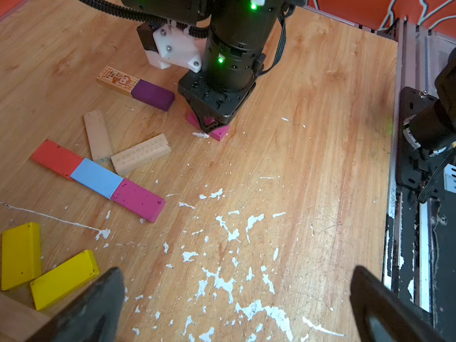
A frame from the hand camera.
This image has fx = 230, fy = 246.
Q1. Compared with the pink block located at [144, 203], is the red block located at [54, 156] further right or left in the photo? Return JSON.
A1. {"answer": "left"}

Q2. Tell me which way the blue block located at [90, 175] should move sideways to be centred in the frame. Return JSON.
A2. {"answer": "right"}

